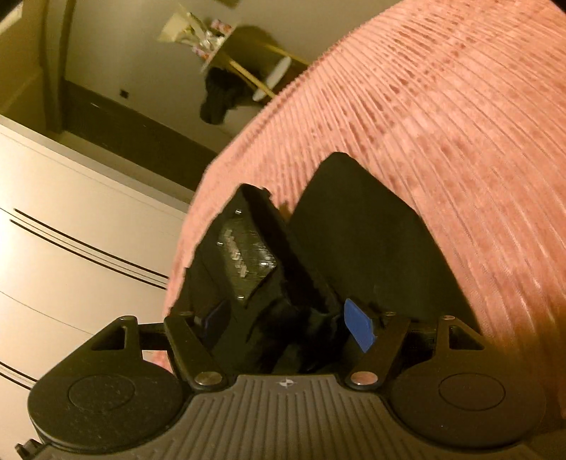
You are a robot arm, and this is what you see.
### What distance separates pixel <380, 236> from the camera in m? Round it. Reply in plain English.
It's 0.18 m away.

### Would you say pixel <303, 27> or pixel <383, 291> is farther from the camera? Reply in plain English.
It's pixel <303, 27>.

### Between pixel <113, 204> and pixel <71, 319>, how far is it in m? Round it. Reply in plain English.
Best guess: 0.74 m.

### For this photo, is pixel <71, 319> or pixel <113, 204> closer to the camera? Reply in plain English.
Pixel <71, 319> is in front.

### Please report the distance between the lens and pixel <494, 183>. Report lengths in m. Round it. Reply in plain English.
Close to 0.12 m.

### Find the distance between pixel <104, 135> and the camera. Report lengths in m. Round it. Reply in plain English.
The camera is 2.49 m from pixel <104, 135>.

